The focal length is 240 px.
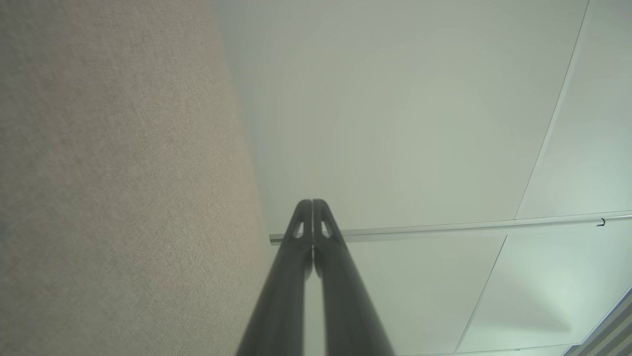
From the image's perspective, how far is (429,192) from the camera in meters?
0.758

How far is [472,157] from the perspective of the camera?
2.281ft

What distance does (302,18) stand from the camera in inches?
21.58

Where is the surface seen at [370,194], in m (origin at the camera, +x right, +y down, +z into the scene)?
(0.171, 0.020, 0.769)

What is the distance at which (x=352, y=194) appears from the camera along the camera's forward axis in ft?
2.529

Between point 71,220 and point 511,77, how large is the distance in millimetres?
838

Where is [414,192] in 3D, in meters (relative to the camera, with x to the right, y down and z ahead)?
(0.305, 0.012, 0.759)

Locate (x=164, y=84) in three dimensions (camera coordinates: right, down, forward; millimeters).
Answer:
(-138, -94, 216)

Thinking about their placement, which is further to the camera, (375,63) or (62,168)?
(375,63)

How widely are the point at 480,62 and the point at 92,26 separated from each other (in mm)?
728

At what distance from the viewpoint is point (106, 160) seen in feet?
0.512

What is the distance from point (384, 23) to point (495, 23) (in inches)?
10.26

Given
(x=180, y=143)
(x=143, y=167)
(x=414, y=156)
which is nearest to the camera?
(x=143, y=167)

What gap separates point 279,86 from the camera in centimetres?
61.9

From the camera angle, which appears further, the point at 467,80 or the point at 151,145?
the point at 467,80

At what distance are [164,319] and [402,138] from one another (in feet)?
2.146

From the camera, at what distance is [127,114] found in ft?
0.568

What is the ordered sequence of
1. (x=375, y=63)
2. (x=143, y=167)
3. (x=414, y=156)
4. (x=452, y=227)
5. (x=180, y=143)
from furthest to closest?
(x=452, y=227) > (x=414, y=156) > (x=375, y=63) > (x=180, y=143) > (x=143, y=167)

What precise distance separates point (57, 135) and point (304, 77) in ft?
1.823

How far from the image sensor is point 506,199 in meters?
0.759

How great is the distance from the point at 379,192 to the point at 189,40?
0.629 m

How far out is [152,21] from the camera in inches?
8.06
